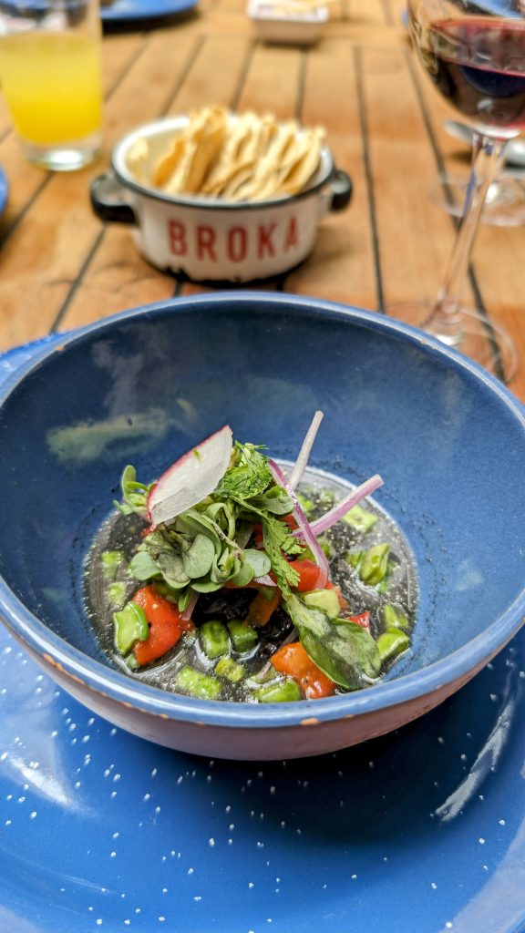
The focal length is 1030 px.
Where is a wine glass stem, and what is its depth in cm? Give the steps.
Location: (467, 232)
Endpoints: (448, 341), (489, 138)
Span in the image = √((489 - 448)² + (341 - 138)²) = 207 px
True span ≈ 9.1 cm
Depth = focal length × true span / span in the image = 1030 × 9.1 / 207 = 45.3 cm
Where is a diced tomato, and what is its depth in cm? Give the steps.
Location: (158, 625)
Endpoints: (153, 587), (155, 660)
Span in the image = √((155 - 153)² + (660 - 587)²) = 73 px
True span ≈ 2.2 cm
Depth = focal length × true span / span in the image = 1030 × 2.2 / 73 = 31.0 cm
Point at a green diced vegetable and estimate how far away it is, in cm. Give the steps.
Location: (128, 627)
Endpoints: (122, 653), (136, 603)
Span in the image = √((136 - 122)² + (653 - 603)²) = 52 px
True span ≈ 1.6 cm
Depth = focal length × true span / span in the image = 1030 × 1.6 / 52 = 31.7 cm
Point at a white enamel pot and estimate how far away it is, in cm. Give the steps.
Location: (214, 220)
Endpoints: (92, 199), (314, 231)
Span in the image = √((314 - 92)² + (231 - 199)²) = 224 px
True span ≈ 10.6 cm
Depth = focal length × true span / span in the image = 1030 × 10.6 / 224 = 48.7 cm
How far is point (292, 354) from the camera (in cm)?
38.8
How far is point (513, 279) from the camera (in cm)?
53.7
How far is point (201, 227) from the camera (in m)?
0.470
